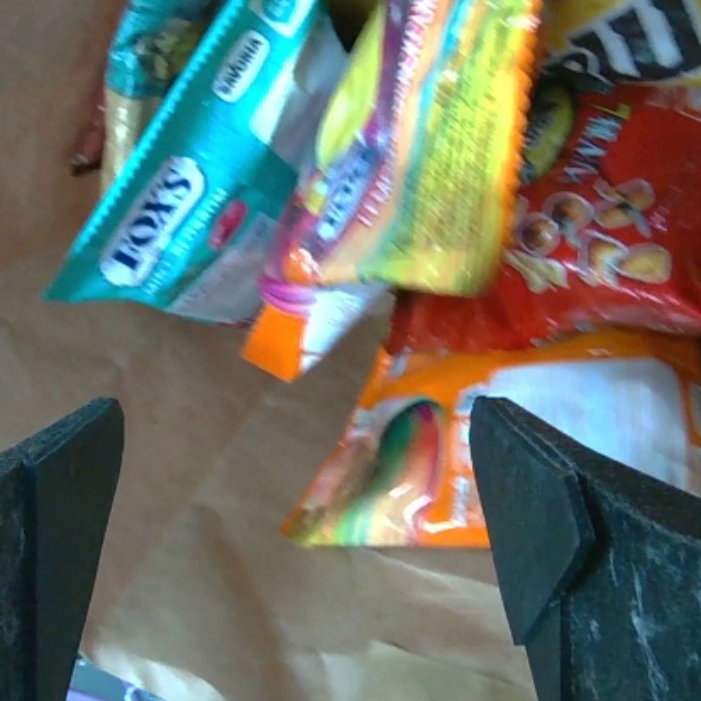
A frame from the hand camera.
If the teal packet @ (178, 232) tows the yellow packet @ (659, 2) behind it, which way is the pair heading in the image, right or left?
left
Would 'it's to the left of the yellow packet @ (659, 2)' be a correct hint for locating the teal packet @ (178, 232) in this photo?
yes
If you crop this photo from the top edge downward, is the teal packet @ (178, 232) the last of the two to be cut away, compared with the yellow packet @ (659, 2)?
yes
